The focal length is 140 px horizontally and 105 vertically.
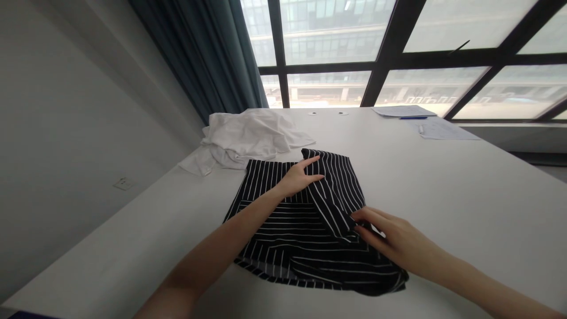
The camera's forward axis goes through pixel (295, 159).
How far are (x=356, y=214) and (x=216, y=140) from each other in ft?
1.67

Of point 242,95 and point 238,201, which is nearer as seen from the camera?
point 238,201

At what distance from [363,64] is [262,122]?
3.932 feet

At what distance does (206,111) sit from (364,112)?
4.357ft

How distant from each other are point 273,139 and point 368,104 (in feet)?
3.96

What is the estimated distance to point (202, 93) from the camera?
1179mm

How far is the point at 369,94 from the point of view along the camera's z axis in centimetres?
122.9

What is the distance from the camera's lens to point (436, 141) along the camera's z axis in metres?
0.59

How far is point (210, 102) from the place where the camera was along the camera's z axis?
1241mm

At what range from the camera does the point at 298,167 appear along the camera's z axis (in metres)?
0.30

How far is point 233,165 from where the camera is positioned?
19.39 inches

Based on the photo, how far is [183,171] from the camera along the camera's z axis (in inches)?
19.32

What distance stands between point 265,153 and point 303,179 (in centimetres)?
29.5

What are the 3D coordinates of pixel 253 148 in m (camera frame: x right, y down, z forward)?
(-0.158, -0.055, 0.526)

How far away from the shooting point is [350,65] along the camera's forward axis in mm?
1096

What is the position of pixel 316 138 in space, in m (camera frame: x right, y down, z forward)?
(0.102, -0.132, 0.648)

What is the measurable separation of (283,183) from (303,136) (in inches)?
17.09

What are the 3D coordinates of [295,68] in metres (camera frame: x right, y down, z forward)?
(0.009, -1.011, 1.153)

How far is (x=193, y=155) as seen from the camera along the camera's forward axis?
53.6cm
